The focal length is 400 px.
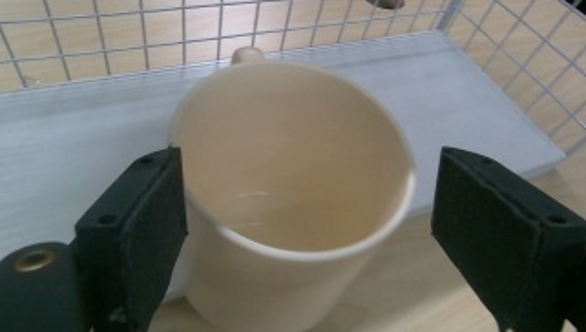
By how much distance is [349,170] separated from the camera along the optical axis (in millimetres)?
188

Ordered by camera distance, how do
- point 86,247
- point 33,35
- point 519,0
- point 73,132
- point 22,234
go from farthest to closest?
1. point 519,0
2. point 33,35
3. point 73,132
4. point 22,234
5. point 86,247

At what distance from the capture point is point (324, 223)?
0.211 meters

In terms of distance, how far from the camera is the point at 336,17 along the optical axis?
36.9cm

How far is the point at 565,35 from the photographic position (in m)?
0.441

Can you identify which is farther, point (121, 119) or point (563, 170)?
point (563, 170)

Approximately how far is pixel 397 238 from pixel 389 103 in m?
0.101

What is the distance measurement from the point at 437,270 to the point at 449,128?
4.14 inches

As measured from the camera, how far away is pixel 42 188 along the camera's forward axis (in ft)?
0.651

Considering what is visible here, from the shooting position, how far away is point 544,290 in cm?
7.2

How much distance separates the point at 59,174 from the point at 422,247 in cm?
21.0

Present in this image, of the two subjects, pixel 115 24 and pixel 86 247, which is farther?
pixel 115 24

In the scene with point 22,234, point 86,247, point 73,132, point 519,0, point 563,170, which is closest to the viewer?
point 86,247

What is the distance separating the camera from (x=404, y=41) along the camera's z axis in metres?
0.344

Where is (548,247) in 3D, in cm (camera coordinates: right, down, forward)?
(4.3, 1.4, 7.0)

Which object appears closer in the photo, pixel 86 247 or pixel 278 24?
pixel 86 247

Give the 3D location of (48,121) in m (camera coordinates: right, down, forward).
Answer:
(-0.144, -0.026, 0.223)

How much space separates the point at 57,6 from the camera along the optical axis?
12.19 inches

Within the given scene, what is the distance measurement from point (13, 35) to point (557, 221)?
348 millimetres

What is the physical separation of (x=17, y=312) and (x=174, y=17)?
0.317 meters

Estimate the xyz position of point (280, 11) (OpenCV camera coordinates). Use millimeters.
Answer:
(-12, -141, 356)

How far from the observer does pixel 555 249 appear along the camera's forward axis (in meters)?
0.070

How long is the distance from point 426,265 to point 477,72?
7.33 inches
